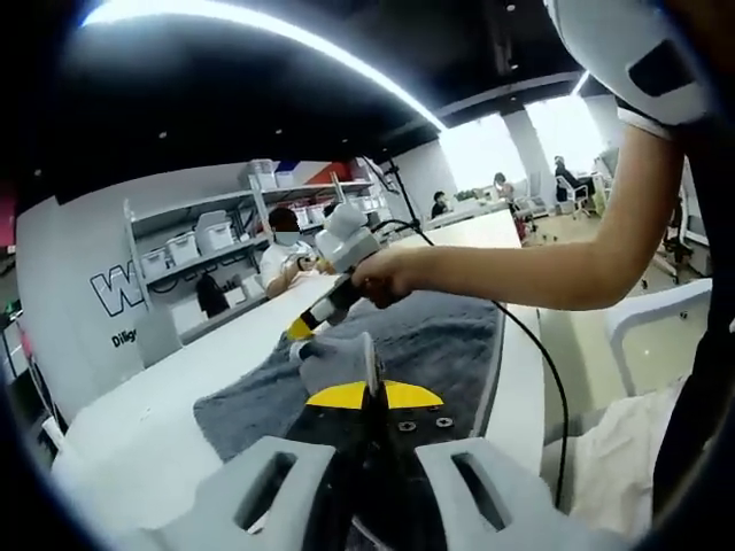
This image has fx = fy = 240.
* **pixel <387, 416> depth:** 3.1 in
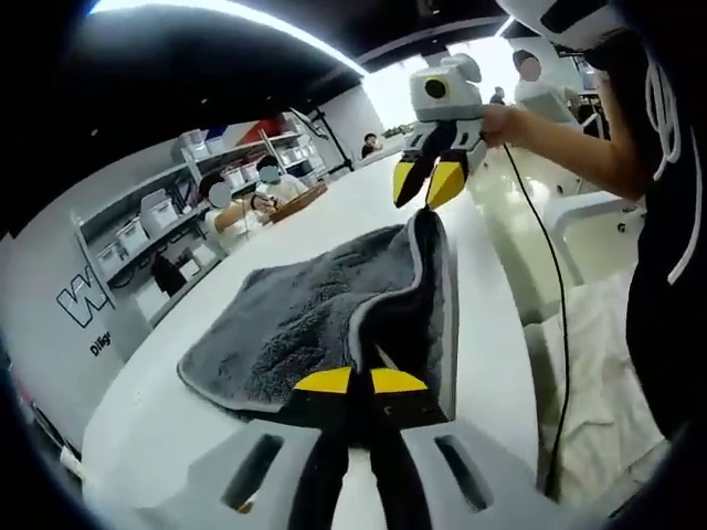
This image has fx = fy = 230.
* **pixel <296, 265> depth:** 14.4 in
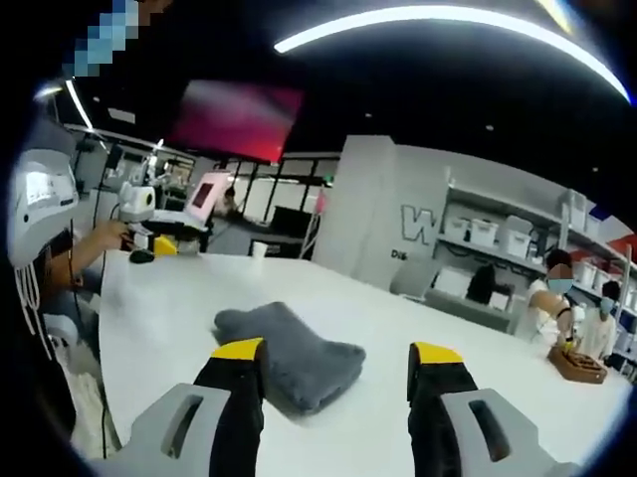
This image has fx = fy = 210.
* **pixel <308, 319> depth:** 16.9 in
